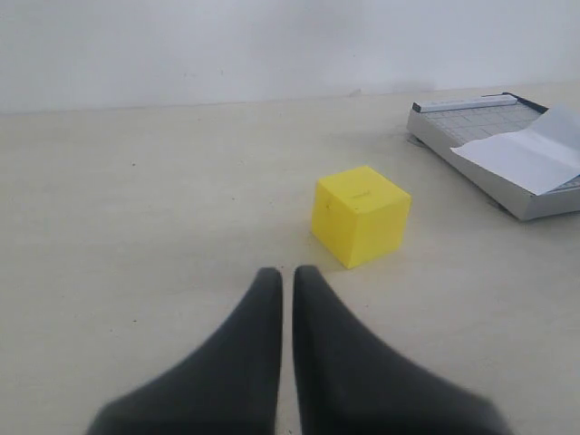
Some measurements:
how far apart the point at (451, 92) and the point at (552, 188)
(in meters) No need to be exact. ~0.37 meters.
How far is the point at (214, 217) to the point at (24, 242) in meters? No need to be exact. ~0.16 meters.
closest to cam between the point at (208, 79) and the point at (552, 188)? The point at (552, 188).
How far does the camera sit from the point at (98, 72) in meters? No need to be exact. ~0.60 meters.
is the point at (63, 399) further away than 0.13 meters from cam Yes.
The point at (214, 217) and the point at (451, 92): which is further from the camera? The point at (451, 92).
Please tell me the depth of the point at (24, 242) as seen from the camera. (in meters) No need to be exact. ~0.38 meters.
